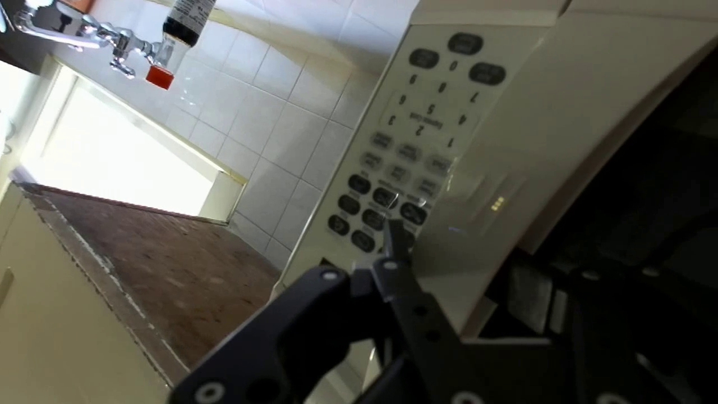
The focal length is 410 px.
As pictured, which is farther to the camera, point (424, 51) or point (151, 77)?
point (151, 77)

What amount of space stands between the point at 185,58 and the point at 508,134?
944 millimetres

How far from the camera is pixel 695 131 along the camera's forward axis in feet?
0.482

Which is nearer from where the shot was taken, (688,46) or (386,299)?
(386,299)

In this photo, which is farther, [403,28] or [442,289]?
[403,28]

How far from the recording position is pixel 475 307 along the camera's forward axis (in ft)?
0.473

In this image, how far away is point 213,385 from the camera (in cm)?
8.1

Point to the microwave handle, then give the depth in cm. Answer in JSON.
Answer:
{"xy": [505, 169], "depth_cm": 14.9}

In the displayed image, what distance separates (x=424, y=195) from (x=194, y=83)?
0.839m

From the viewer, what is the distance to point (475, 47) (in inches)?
7.60

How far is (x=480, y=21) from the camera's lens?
19.4cm

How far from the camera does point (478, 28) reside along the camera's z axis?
194 mm

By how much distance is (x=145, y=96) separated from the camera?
98.6cm

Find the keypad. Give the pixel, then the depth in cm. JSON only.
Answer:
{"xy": [414, 128], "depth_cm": 20.3}

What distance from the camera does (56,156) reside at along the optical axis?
128.9 cm

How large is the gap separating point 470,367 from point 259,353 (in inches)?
1.74

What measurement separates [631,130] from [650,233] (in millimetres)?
39

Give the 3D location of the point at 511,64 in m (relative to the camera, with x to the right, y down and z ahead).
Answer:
(0.066, -0.061, 0.182)

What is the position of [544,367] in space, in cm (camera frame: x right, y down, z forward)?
(3.9, 3.5, 8.7)
